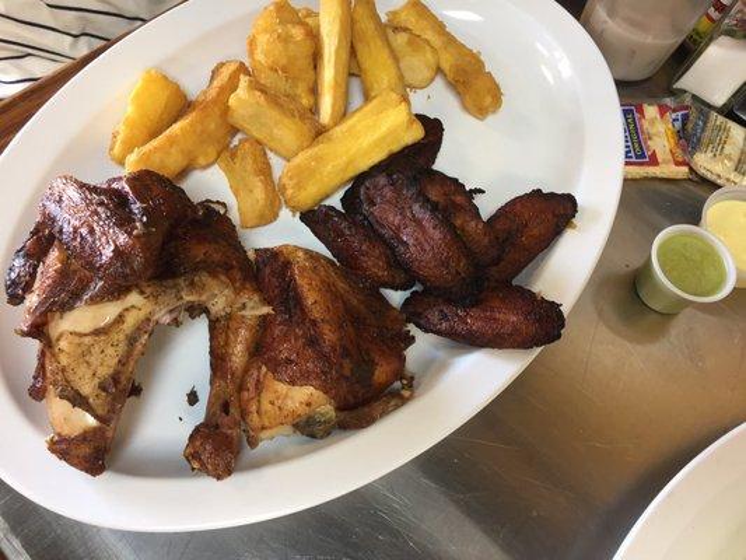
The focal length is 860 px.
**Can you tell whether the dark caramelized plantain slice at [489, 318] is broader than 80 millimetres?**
No.

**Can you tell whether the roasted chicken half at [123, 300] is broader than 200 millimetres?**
No.

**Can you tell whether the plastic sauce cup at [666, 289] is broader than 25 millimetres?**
Yes.

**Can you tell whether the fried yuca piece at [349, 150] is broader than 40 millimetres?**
No.

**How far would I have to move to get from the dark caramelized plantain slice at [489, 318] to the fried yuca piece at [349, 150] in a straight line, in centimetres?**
My estimate is 12.3 centimetres.

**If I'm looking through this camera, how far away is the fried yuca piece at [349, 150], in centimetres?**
Close to 48.1 centimetres.

